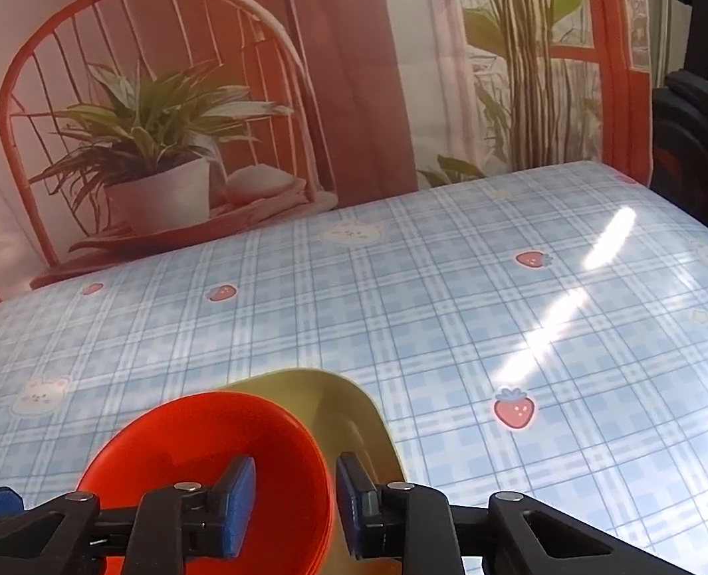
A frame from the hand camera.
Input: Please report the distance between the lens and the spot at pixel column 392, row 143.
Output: ~64.0 centimeters
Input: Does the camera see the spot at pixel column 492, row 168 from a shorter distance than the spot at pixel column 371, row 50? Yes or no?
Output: no
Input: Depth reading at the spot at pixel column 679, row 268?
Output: ~35.6 centimeters
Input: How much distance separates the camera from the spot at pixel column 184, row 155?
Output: ~59.2 centimeters
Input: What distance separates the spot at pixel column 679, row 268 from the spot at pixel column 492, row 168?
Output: ~35.7 centimeters
